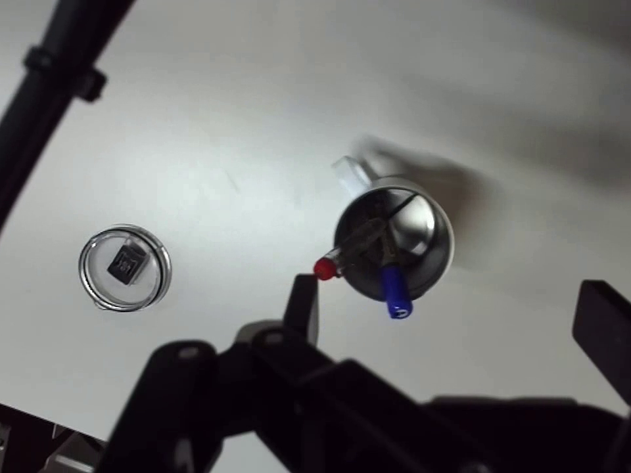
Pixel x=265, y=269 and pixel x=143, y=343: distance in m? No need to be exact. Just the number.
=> 0.14
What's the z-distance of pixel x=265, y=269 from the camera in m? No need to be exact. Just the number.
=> 0.45
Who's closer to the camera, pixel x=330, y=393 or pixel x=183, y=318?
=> pixel x=330, y=393
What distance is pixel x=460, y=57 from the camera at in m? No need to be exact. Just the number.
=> 0.39
